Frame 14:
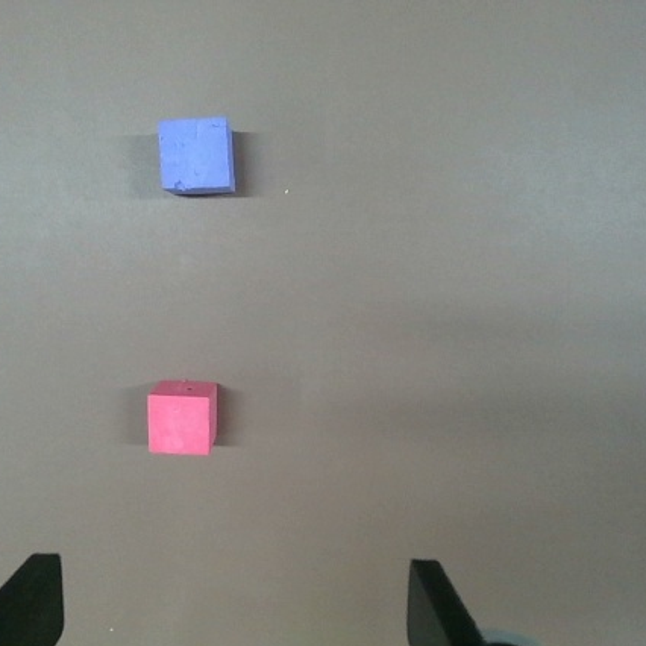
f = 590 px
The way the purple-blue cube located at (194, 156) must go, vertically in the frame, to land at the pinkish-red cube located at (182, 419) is down.
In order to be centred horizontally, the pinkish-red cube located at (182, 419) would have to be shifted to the right.
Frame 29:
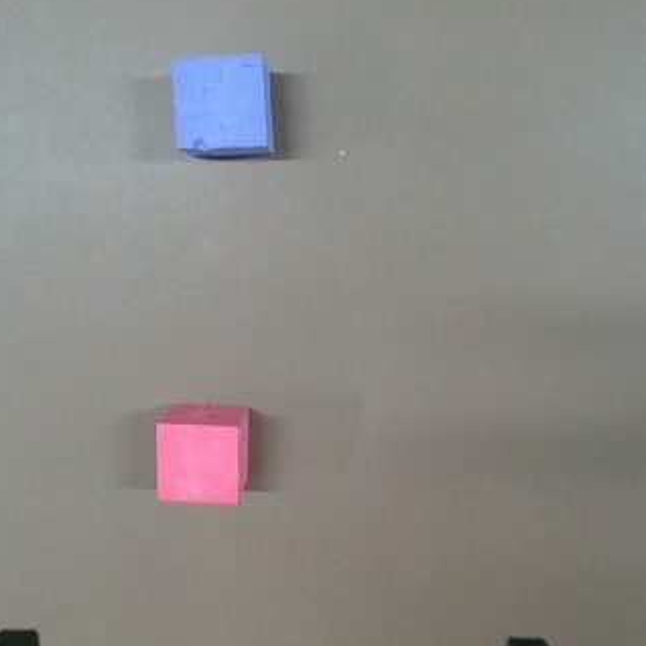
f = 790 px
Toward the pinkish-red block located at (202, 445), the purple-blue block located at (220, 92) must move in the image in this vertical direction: down.
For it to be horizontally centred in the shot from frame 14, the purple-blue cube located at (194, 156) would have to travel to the right.
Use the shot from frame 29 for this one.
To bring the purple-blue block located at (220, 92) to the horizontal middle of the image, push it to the right.
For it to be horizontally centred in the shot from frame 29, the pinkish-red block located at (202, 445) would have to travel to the right.
